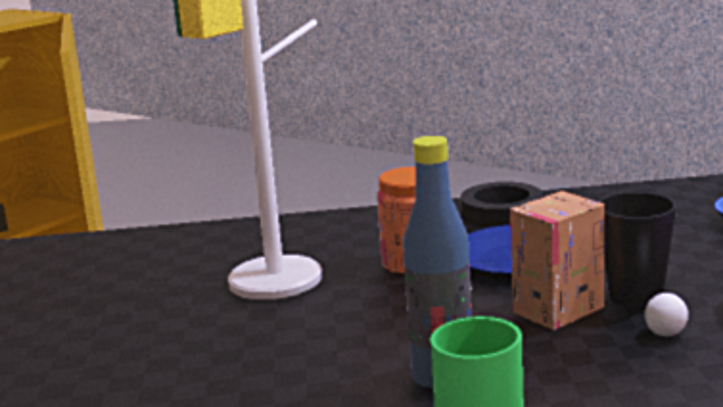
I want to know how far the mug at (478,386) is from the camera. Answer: 2.9 ft
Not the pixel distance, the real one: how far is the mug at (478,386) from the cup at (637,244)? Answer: 1.0 ft
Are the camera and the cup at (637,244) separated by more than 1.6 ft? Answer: Yes
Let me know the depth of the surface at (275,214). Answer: 4.2 ft
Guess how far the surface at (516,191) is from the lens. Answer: 4.9 ft
